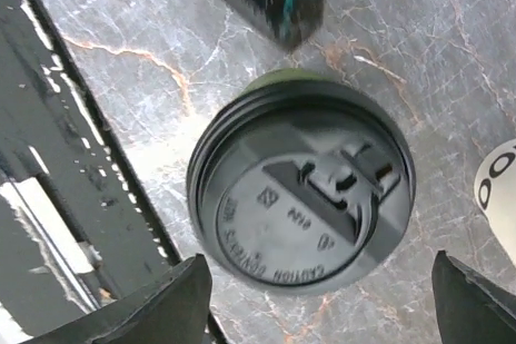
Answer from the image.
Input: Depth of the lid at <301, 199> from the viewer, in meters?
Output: 0.176 meters.
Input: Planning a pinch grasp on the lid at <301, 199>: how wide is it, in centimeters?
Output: 8.4 centimeters.
